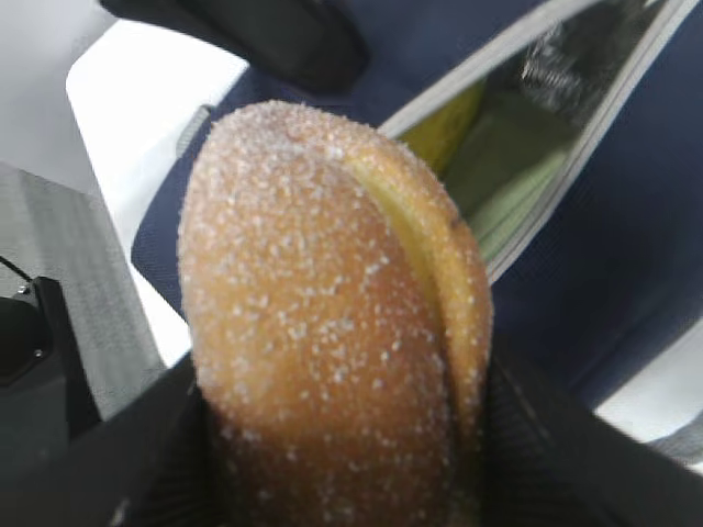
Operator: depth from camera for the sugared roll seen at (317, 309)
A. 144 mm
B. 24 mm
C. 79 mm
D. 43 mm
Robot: C
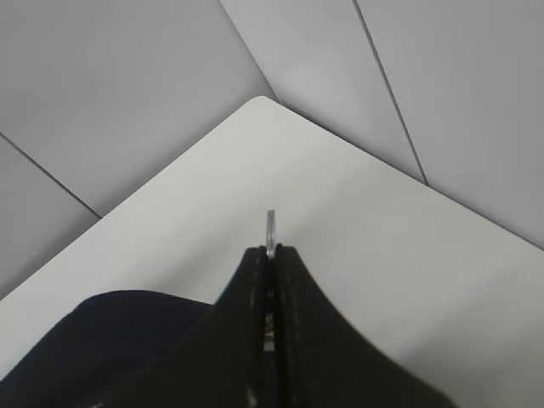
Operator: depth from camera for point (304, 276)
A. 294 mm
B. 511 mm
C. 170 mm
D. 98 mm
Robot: D
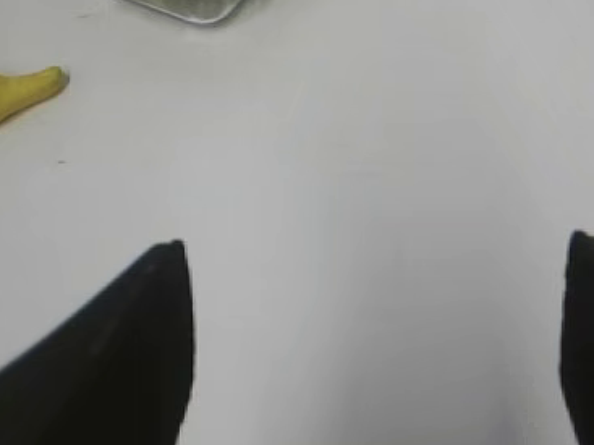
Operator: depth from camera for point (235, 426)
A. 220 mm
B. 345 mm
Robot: B
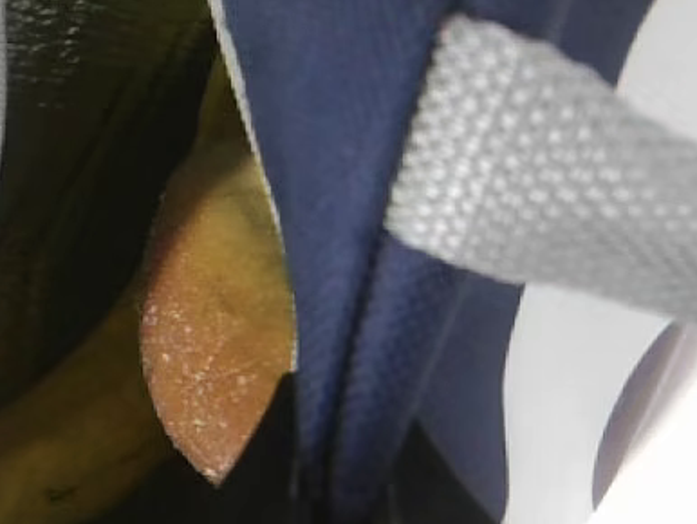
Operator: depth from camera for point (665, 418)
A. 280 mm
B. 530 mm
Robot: A
